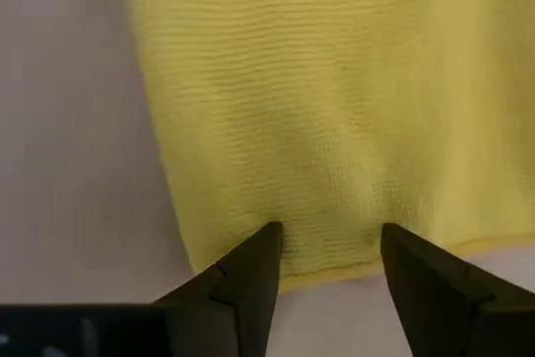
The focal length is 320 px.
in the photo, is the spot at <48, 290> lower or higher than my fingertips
lower

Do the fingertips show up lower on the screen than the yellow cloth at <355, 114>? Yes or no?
yes

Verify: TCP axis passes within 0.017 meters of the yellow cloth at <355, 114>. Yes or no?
no

